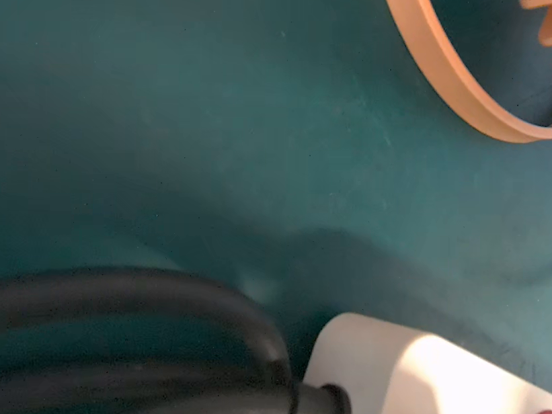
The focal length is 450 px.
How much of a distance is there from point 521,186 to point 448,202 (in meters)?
0.039

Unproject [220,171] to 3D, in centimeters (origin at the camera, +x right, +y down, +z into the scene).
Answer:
(-1.1, -0.7, 10.4)

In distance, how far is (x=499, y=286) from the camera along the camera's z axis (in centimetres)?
14.7

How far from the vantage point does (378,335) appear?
9.3 cm

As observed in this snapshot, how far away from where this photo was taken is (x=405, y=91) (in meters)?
0.124

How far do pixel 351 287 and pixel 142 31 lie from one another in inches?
2.95

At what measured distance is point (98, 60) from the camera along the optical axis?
3.63 inches

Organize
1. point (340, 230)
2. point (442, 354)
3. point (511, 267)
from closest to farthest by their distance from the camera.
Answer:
1. point (442, 354)
2. point (340, 230)
3. point (511, 267)

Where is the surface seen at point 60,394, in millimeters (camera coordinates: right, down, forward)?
(-35, 30, 89)

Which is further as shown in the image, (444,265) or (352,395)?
(444,265)

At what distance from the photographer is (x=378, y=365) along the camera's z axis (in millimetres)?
88

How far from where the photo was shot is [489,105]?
0.120m

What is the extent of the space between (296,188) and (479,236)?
0.070 meters

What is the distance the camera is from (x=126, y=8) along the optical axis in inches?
3.68

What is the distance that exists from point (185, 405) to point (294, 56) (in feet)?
0.240

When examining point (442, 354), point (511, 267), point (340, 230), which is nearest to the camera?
point (442, 354)

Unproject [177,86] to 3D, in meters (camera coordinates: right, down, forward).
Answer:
(-0.020, -0.024, 0.098)

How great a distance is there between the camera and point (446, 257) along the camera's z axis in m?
0.135

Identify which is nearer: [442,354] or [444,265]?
[442,354]

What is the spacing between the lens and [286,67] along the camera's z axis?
108 millimetres

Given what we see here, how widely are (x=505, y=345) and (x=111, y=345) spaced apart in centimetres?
12.4

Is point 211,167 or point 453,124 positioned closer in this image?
point 211,167

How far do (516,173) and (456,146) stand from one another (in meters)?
0.033
